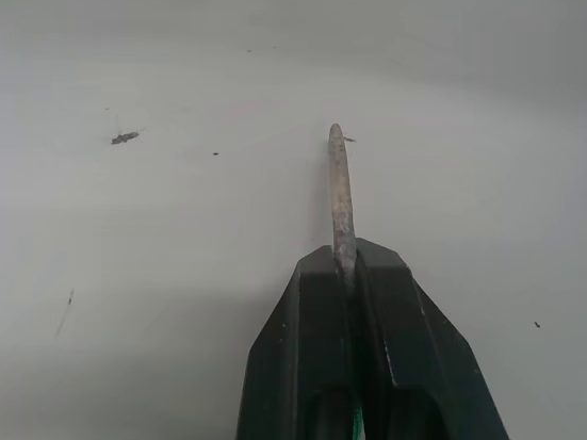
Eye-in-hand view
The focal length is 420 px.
Question: Estimate the camera's range to the spot at [192, 144].
Answer: 112 mm.

Question: The spot at [56, 436] or the spot at [311, 134]: which one is farther away from the camera?
Answer: The spot at [311, 134].

Question: depth of the spot at [238, 270]
Answer: 99 mm.

